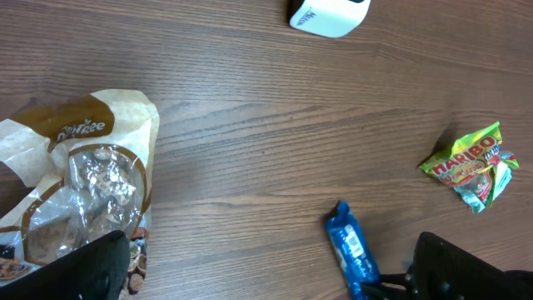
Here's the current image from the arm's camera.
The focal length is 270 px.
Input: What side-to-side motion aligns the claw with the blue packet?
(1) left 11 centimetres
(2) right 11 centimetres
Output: (2) right 11 centimetres
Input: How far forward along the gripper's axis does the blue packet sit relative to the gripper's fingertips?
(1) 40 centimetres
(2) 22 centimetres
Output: (2) 22 centimetres
